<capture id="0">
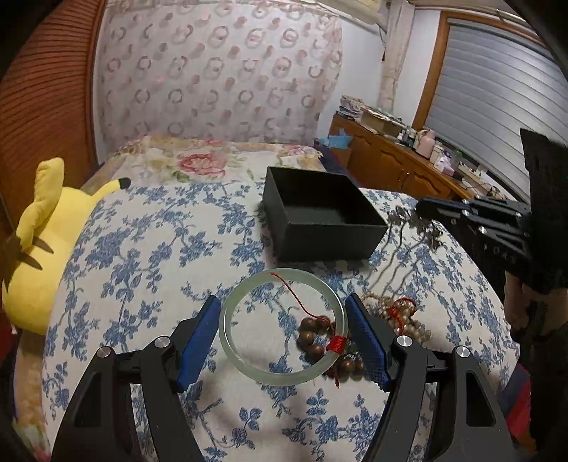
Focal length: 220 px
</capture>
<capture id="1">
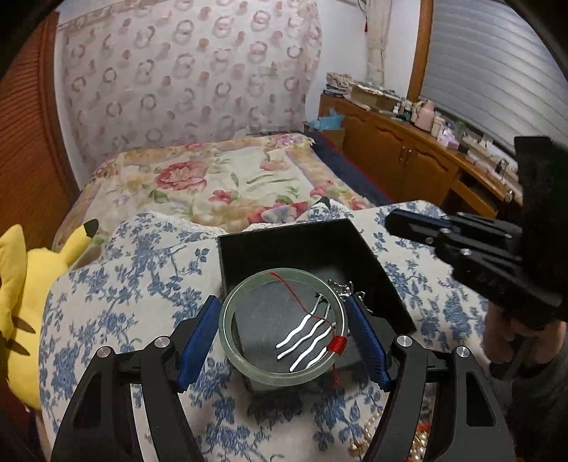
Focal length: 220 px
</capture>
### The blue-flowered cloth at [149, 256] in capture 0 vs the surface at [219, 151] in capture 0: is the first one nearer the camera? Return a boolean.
true

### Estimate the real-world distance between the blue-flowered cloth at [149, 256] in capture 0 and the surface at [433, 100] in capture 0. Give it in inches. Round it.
91

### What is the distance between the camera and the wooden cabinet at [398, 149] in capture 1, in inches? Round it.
49

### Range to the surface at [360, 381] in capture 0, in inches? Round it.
6

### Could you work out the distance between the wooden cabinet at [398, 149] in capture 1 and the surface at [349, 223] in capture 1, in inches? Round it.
56

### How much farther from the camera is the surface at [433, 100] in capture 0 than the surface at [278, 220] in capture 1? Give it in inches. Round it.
25

